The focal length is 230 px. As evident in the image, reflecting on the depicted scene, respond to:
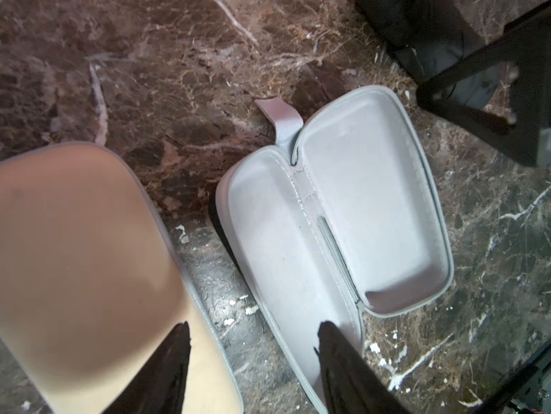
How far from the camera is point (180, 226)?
14.8cm

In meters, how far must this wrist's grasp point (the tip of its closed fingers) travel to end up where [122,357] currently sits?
0.060

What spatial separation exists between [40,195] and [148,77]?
0.089m

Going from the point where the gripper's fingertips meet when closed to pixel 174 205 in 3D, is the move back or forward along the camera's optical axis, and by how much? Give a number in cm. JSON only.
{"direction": "forward", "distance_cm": 4.9}

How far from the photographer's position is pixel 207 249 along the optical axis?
0.158 meters

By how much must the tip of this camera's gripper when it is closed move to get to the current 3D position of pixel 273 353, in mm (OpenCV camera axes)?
(8, 62, 94)

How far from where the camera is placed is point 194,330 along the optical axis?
113 millimetres

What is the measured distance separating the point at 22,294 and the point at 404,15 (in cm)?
27.9

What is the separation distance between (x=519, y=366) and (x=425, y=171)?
0.394m

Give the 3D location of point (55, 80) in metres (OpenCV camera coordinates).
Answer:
(-0.120, -0.064, 0.112)

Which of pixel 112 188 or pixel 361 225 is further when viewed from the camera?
pixel 361 225

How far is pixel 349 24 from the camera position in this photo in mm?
203

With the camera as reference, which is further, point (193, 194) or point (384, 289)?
point (384, 289)

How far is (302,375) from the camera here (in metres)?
0.178

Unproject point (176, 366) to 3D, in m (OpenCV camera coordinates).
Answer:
(-0.034, 0.050, 0.076)

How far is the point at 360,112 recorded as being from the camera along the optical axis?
18.6 centimetres

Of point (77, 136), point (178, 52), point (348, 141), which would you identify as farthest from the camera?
point (348, 141)

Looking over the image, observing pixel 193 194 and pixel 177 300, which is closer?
pixel 177 300

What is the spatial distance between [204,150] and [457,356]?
377 millimetres

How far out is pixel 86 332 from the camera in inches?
3.58

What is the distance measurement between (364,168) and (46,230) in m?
0.202

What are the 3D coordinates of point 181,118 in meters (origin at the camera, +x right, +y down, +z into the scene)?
(-0.062, -0.054, 0.144)

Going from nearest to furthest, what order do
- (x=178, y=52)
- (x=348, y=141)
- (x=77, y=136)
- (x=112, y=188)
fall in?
(x=112, y=188) < (x=77, y=136) < (x=178, y=52) < (x=348, y=141)

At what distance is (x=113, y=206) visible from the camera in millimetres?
94

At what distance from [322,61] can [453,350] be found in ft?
1.128

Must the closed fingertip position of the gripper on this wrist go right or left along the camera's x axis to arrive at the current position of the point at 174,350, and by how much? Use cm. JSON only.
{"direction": "left", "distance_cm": 2.3}

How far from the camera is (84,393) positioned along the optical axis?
92 mm
